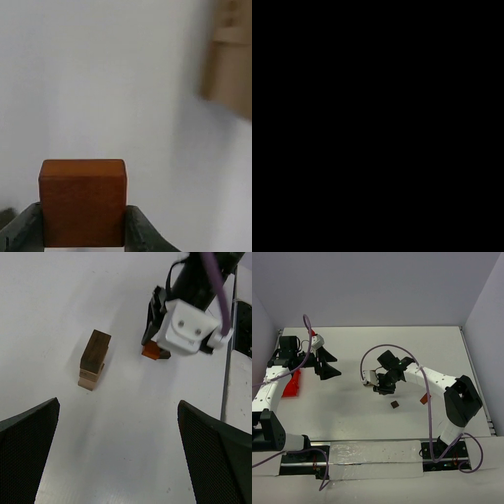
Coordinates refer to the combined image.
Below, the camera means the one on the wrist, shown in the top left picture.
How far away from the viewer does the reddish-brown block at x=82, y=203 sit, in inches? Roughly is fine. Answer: around 5 in
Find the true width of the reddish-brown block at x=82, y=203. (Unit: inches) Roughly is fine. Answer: around 1 in
